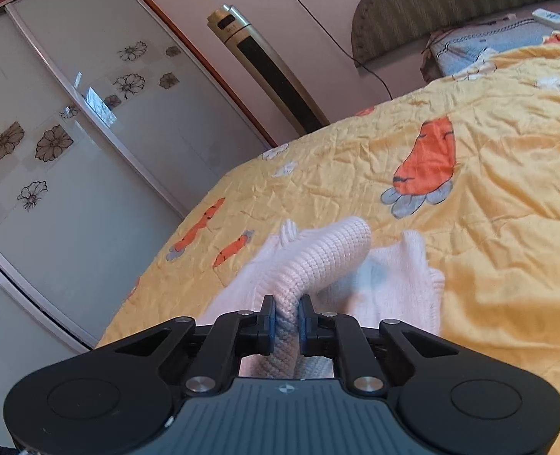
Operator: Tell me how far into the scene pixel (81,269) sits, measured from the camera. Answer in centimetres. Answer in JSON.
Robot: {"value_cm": 90.0}
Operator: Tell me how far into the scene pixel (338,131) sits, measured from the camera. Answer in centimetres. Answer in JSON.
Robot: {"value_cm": 62.7}
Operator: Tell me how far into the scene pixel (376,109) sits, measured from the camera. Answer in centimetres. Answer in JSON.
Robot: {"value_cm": 58.9}
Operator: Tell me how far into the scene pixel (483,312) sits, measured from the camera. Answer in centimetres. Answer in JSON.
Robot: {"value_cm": 15.4}
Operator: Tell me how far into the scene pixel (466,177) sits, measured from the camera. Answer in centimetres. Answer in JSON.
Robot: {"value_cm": 24.9}
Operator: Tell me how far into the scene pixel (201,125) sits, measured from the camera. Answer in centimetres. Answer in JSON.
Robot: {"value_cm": 141.6}
